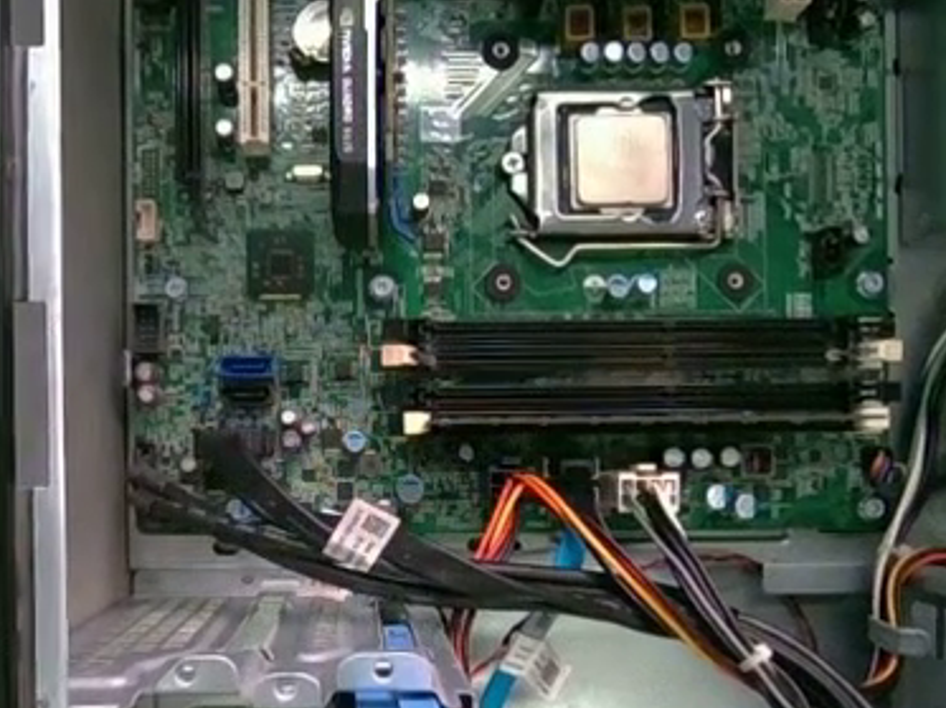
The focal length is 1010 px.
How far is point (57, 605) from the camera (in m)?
0.17
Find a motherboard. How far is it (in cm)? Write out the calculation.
Location: (508, 150)
Edge pixels: (133, 191), (888, 191)
Apparent size = 888 - 133 = 755 px
Physical size ~ 24.5 cm
Distance = focal length * physical size / apparent size = 1010 * 24.5 / 755 = 32.8 cm
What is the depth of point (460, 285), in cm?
32.3
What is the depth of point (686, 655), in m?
0.34
